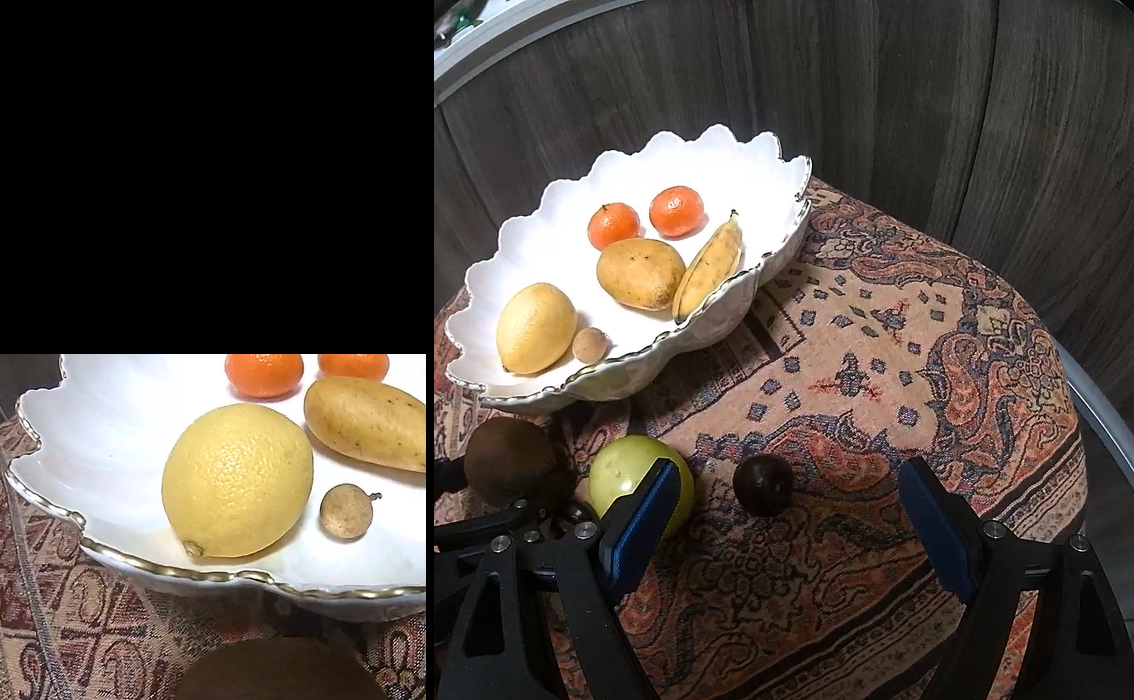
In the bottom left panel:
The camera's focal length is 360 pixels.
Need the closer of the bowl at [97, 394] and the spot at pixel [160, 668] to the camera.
The spot at pixel [160, 668]
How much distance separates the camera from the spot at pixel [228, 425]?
11.9 cm
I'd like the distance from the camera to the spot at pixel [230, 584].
8.3 cm
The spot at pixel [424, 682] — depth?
10.6 cm
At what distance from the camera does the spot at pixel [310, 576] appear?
12.5 cm
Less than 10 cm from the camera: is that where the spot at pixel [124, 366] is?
No
